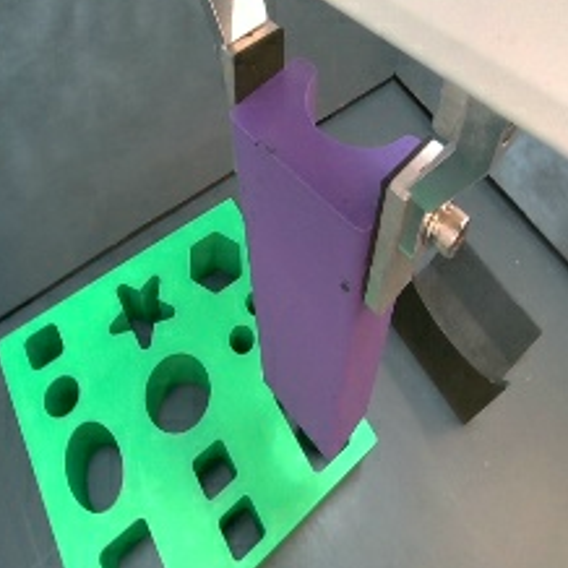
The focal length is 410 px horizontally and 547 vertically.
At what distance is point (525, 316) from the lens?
0.413 m

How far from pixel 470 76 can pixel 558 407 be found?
1.465 ft

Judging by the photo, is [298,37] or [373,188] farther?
[298,37]

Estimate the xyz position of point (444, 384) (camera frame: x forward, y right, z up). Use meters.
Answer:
(0.399, 0.159, -0.075)

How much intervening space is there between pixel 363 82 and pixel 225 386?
0.392 m

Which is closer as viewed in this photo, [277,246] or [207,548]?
[277,246]

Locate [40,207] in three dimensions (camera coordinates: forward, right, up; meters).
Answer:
(0.397, -0.236, 0.056)

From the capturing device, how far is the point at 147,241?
448 mm

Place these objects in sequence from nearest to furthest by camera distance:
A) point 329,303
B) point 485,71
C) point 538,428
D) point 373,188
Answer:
point 485,71
point 373,188
point 329,303
point 538,428

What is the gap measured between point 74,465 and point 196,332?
124mm

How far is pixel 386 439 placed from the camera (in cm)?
38.4

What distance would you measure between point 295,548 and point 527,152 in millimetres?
447

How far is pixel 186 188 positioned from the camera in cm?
46.7

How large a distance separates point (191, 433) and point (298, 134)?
23.8 centimetres

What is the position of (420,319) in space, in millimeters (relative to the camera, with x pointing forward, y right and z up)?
(391, 132, -26)

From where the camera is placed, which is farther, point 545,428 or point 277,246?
point 545,428

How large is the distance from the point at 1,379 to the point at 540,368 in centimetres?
53.9

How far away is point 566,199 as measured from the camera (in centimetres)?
48.4

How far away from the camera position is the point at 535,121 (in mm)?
62

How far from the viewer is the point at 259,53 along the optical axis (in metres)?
0.140

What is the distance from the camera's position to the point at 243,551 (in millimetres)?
331

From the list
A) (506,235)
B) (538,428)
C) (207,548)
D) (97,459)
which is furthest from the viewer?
(506,235)

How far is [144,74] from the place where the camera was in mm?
427
